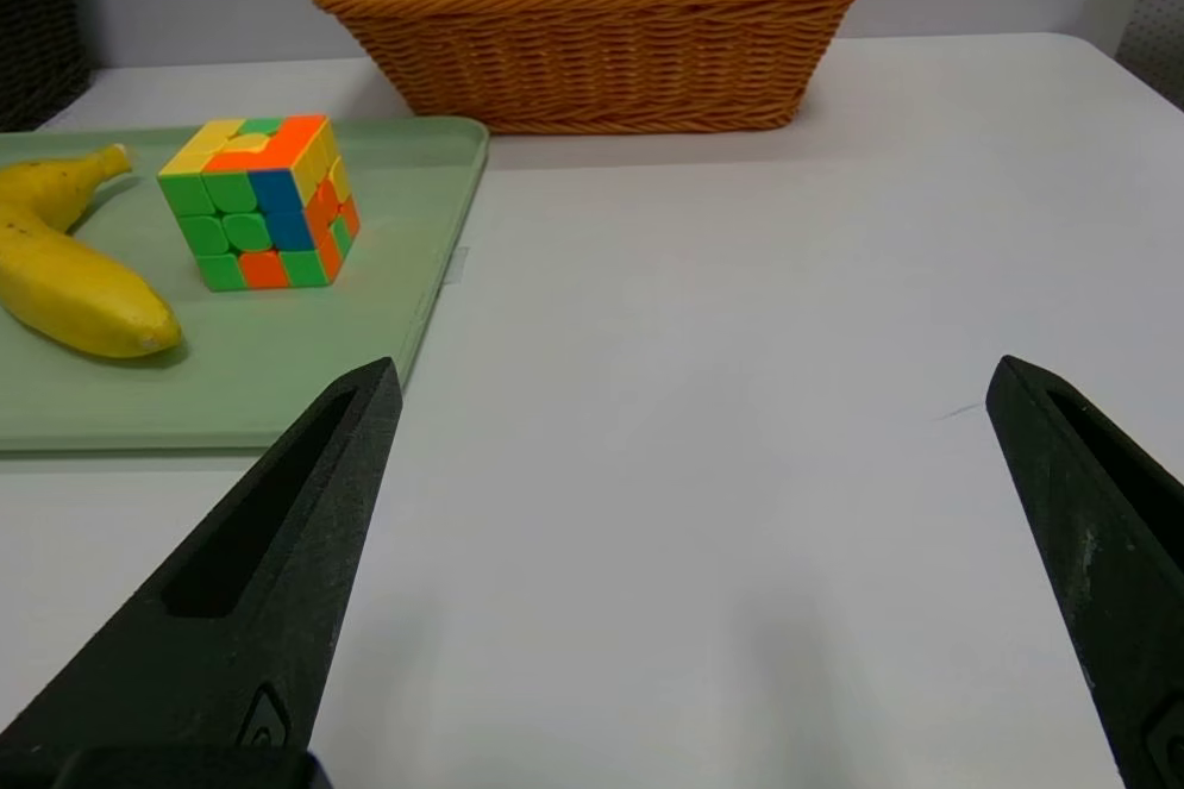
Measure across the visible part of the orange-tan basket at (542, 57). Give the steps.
Real size ≈ 24.1 cm
Edge pixels: (373, 57), (820, 57)
Size in pixels = 820 - 373 = 447 px
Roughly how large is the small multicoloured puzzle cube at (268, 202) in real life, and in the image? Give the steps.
Real size ≈ 7.4 cm
Edge pixels: (170, 208), (352, 198)
Size in pixels = sqrt((352 - 170)^2 + (208 - 198)^2) = 182 px
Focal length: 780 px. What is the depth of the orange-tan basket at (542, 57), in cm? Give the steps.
Distance = focal length * real size / size in pixels = 780 * 24.1 / 447 = 42.1 cm
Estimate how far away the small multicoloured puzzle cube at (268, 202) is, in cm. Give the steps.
Distance = focal length * real size / size in pixels = 780 * 7.4 / 182 = 31.7 cm
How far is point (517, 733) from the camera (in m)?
0.187
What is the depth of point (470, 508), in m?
0.241
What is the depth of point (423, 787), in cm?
17.8
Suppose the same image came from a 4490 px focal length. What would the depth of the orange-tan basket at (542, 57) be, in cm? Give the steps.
Distance = focal length * real size / size in pixels = 4490 * 24.1 / 447 = 242.1 cm
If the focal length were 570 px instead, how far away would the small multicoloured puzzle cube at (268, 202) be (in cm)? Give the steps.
Distance = focal length * real size / size in pixels = 570 * 7.4 / 182 = 23.2 cm
